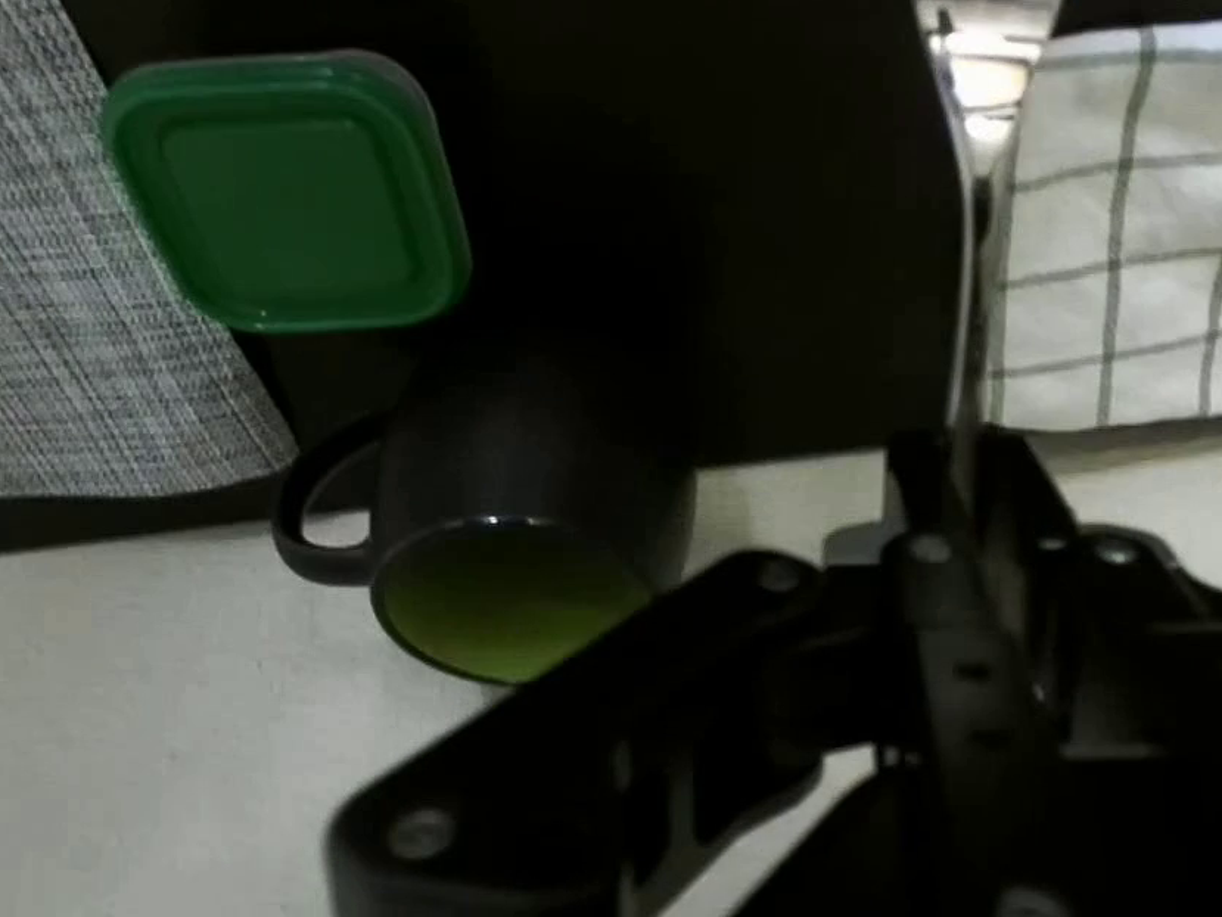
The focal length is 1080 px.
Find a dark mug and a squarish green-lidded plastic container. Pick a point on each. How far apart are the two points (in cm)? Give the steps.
Dark mug: pixel (532, 499), depth ≈ 30.2 cm
Squarish green-lidded plastic container: pixel (276, 152), depth ≈ 29.8 cm
Offset in the image plane ≈ 11.9 cm
Depth offset = 30.2 − 29.8 = 0.4 cm
Straight-line distance = √(offset in the image plane² + depth offset²) = √(11.9² + 0.4²) = 11.9 cm
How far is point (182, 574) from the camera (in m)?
0.45
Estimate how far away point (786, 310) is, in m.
0.39
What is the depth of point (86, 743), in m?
0.40
